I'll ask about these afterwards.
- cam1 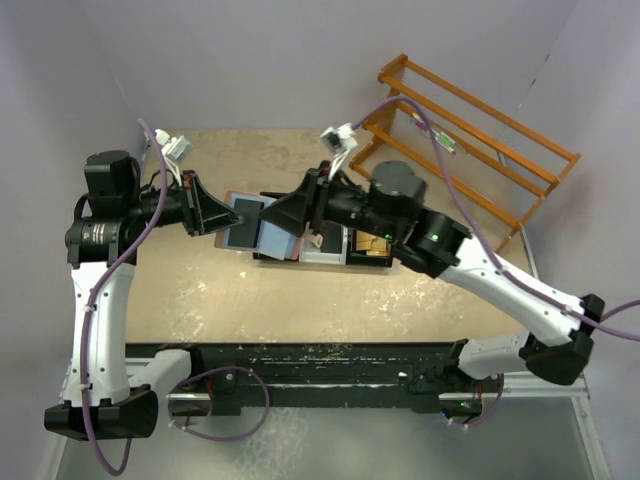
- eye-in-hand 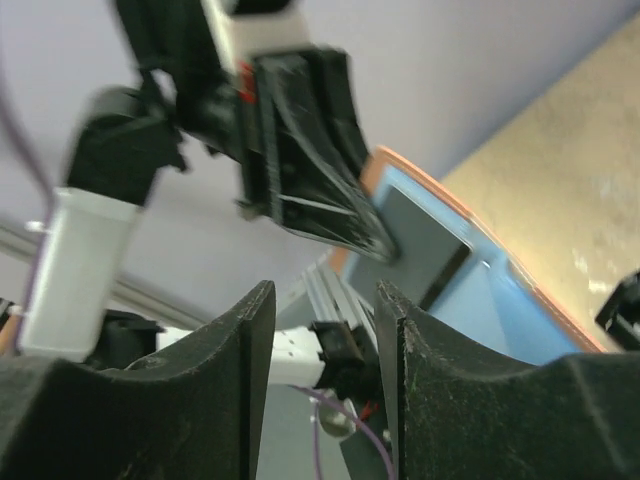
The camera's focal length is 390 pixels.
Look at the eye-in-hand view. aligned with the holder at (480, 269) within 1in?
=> no
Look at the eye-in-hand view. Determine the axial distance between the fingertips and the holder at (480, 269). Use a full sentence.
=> Projected onto the approach axis, the distance from the fingertips to the holder at (480, 269) comes to 0.9in.
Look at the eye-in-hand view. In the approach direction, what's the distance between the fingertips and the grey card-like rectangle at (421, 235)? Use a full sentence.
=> For the fingertips to be even with the grey card-like rectangle at (421, 235), the arm must advance 1.9in.
